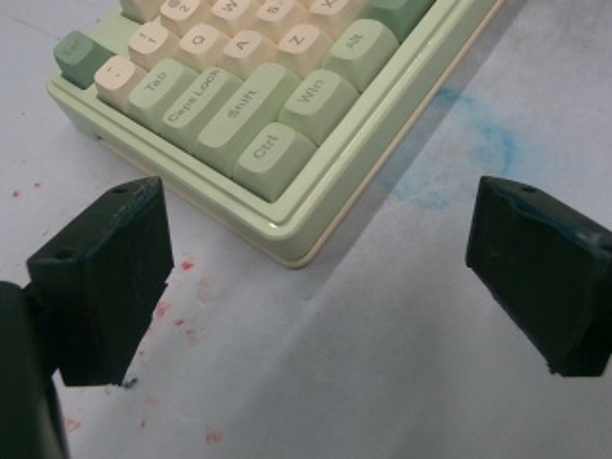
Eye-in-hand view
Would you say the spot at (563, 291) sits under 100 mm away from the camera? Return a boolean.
True

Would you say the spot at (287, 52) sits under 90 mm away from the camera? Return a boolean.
False

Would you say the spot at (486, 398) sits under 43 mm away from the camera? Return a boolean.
False

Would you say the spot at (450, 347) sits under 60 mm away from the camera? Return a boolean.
False

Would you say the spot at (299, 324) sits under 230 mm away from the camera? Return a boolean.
True

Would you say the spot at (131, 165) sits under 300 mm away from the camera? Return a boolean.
True

